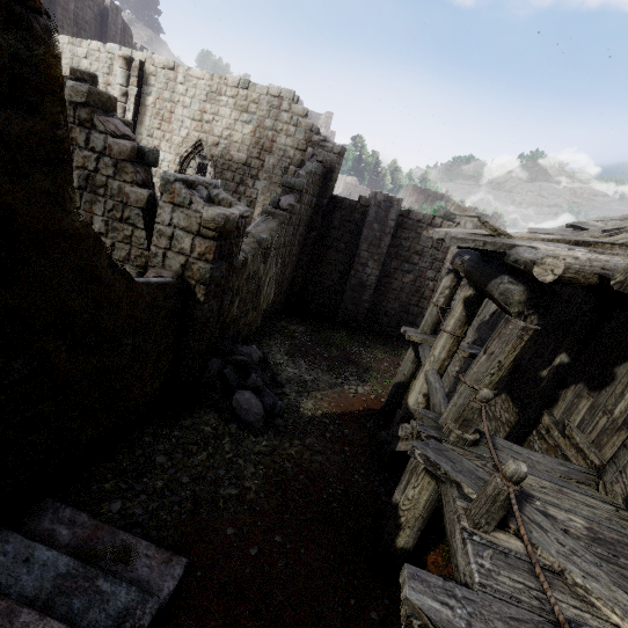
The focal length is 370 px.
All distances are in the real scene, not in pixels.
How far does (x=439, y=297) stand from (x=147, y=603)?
8.13m

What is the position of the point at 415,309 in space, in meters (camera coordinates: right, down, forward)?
(4.99, -0.22, 18.65)

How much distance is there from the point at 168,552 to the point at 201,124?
16605mm

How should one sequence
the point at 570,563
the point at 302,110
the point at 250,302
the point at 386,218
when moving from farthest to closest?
the point at 386,218 → the point at 302,110 → the point at 250,302 → the point at 570,563

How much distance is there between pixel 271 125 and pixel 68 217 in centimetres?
1367

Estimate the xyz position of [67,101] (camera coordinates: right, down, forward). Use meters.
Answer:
(-4.96, -4.28, 7.21)

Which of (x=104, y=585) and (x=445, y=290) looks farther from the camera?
(x=445, y=290)

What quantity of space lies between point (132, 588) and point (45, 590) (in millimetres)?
873

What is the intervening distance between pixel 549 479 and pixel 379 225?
1345 cm

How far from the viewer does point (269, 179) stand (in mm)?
16200

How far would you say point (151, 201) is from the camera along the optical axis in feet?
24.6

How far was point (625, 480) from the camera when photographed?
4886 millimetres

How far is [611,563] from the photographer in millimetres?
3798

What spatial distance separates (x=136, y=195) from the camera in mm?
7385

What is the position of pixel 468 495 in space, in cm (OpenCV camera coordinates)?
(169, 199, 416)

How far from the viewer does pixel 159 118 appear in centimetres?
1666

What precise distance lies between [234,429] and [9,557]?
4.29 metres

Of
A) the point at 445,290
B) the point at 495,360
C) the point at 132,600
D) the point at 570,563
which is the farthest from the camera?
the point at 445,290

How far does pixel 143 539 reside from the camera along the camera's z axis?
5.00m

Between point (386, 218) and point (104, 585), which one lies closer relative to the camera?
point (104, 585)

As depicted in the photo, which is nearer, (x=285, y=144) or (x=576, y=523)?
(x=576, y=523)

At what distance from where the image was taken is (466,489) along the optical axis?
4183 mm

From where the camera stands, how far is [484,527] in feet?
12.1
